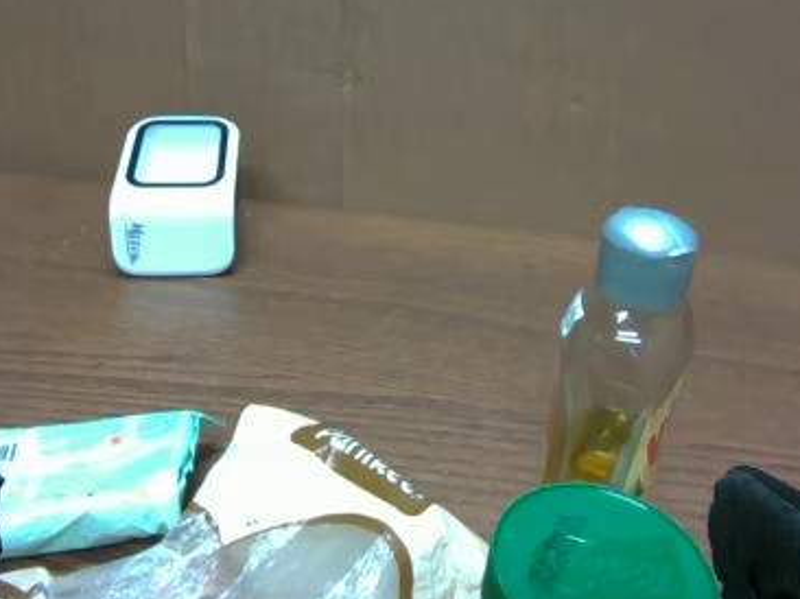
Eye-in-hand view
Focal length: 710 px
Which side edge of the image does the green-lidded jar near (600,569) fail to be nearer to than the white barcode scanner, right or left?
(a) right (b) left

b

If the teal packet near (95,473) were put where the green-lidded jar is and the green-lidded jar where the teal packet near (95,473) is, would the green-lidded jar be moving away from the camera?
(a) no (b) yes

b

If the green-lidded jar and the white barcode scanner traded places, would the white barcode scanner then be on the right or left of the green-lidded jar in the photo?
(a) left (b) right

b

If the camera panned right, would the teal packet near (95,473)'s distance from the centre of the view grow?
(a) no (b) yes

b

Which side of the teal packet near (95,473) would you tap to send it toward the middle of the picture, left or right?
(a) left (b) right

a

